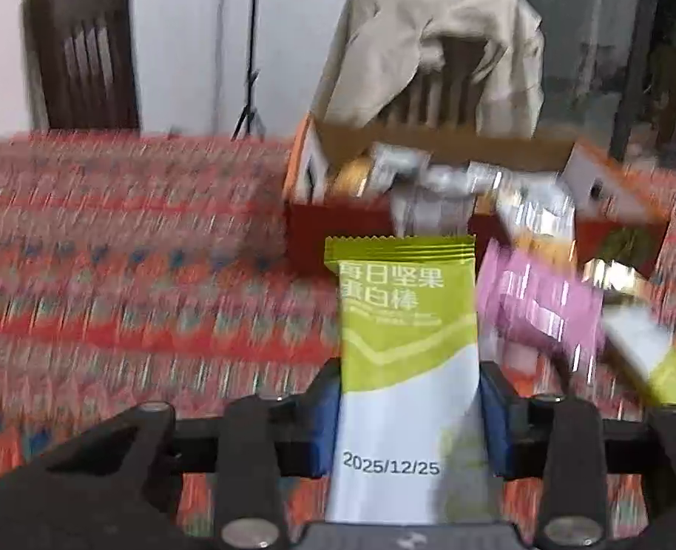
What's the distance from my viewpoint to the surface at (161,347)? 13.9in
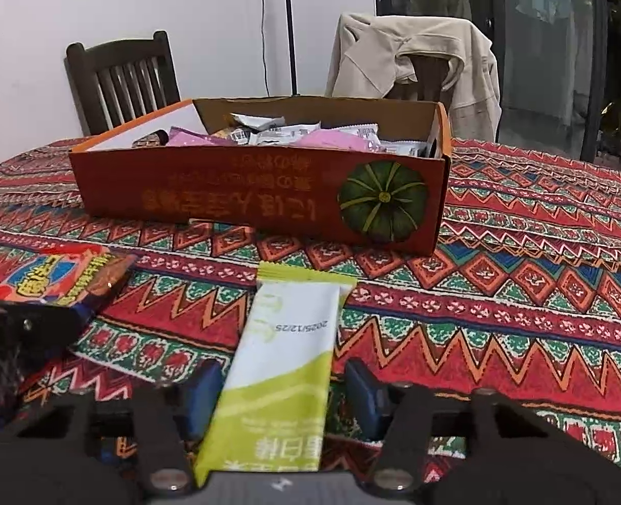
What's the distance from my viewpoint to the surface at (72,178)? 17.7in
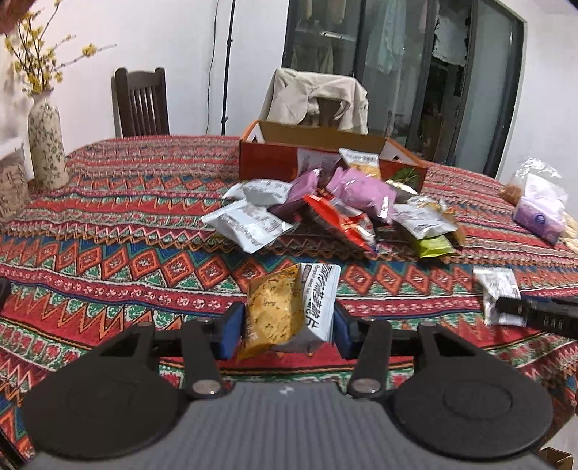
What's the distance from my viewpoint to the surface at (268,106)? 50.6in
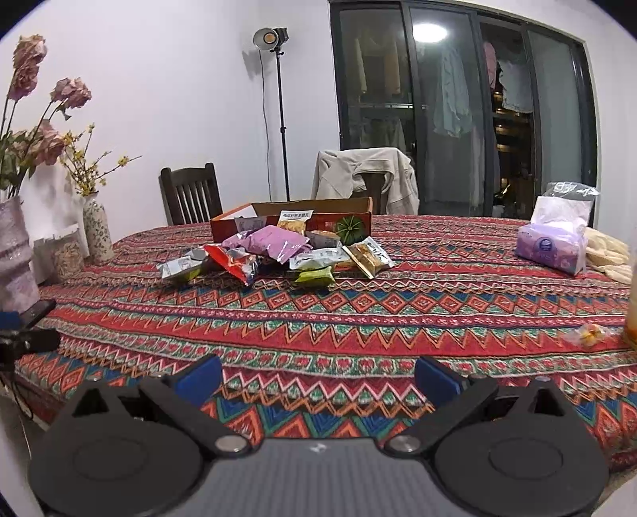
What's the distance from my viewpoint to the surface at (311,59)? 66.0in
